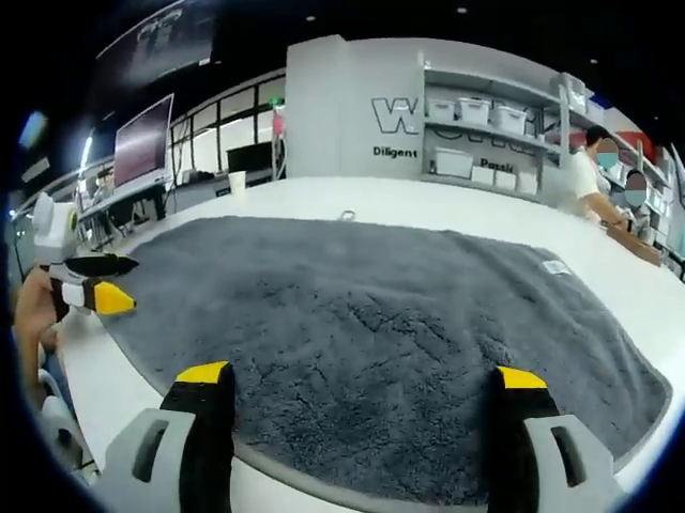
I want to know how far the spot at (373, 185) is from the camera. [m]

Roughly 0.788 metres.

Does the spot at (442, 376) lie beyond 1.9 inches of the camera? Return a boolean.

true

